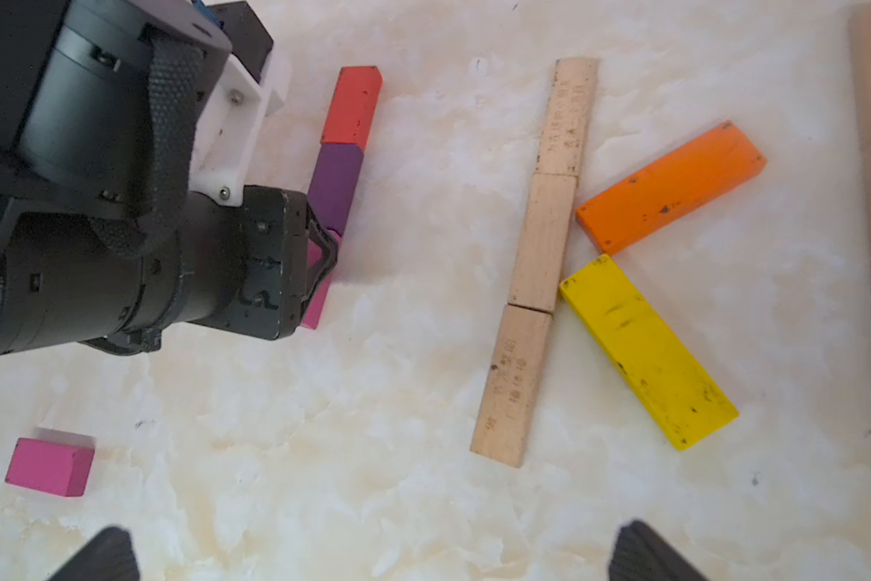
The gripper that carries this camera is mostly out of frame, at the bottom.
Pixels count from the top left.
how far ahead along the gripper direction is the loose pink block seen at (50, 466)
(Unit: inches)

~7.7 inches

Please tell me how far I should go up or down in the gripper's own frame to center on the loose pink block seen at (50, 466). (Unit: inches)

7.5 inches down

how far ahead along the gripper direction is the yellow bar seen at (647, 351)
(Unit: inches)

~5.8 inches

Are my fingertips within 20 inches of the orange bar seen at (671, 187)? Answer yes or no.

yes

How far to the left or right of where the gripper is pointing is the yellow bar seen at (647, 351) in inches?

5.4 inches right

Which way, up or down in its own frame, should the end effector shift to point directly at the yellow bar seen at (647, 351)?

down

